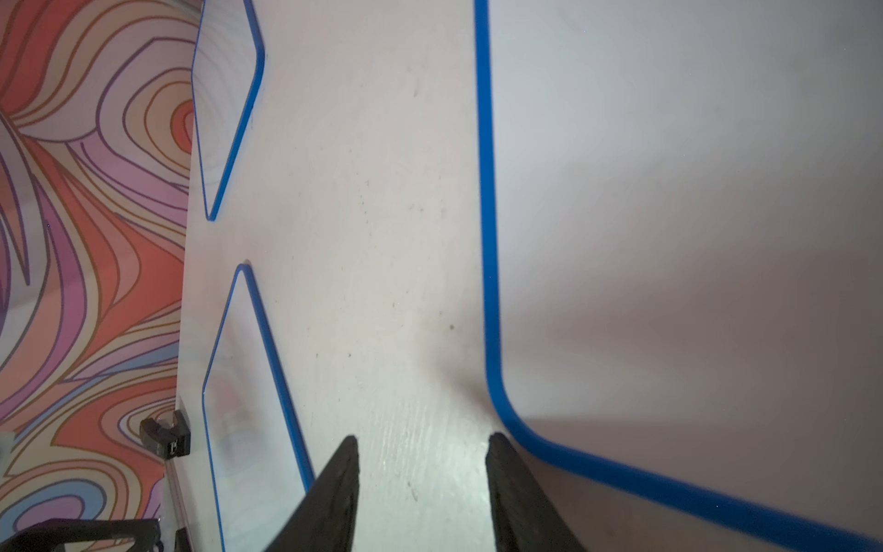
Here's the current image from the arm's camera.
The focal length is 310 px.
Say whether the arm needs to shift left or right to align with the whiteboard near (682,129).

right

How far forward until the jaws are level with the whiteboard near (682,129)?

17 millimeters

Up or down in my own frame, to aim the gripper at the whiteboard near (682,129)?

up

